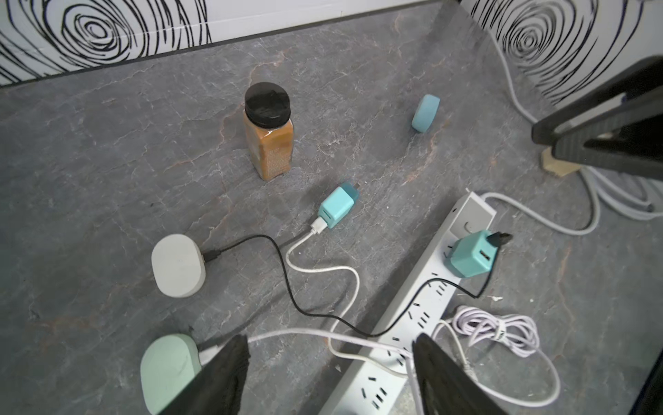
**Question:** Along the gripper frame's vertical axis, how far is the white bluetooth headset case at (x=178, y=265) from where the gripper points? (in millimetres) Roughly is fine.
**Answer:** 60 millimetres down

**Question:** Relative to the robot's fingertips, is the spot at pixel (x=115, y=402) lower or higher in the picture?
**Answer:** lower

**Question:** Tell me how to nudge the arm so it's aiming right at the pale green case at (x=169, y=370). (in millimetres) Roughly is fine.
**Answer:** 138 millimetres left, 117 millimetres down

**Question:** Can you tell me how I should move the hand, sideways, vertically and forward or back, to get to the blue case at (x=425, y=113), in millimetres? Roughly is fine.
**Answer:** 150 millimetres right, 50 millimetres up, 323 millimetres forward

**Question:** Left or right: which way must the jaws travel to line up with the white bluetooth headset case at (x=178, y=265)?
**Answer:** left

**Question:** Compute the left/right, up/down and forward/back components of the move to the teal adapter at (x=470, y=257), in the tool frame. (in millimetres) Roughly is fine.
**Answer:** 146 millimetres right, 61 millimetres down, 131 millimetres forward

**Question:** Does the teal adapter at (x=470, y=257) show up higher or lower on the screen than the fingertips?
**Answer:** higher

